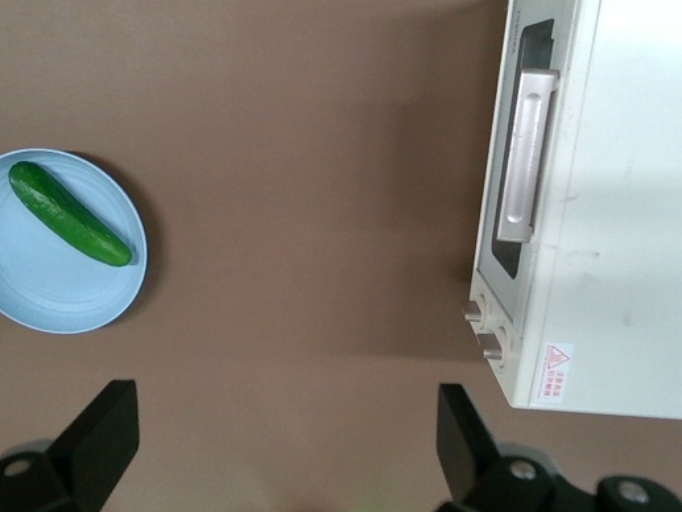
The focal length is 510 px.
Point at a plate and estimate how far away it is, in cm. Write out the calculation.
Pixel: (31, 275)
Edges: (51, 149), (51, 331)
Apparent size = 331 − 149 = 182 px
Real size ≈ 22.3 cm
Distance = focal length × real size / apparent size = 510 × 22.3 / 182 = 62.5 cm
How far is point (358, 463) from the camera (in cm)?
68.6
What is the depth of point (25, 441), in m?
0.68
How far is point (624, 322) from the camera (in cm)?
39.8
